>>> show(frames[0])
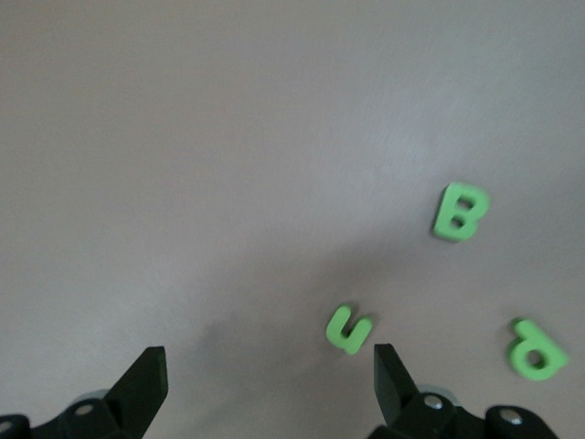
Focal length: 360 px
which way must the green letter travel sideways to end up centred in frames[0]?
left

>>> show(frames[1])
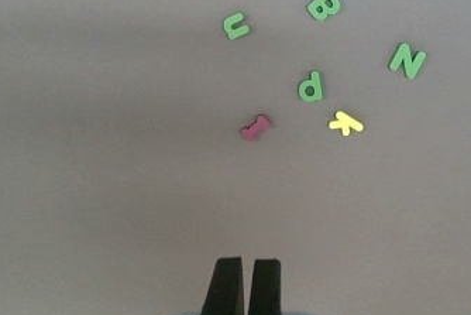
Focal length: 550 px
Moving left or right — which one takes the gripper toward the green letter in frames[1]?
right

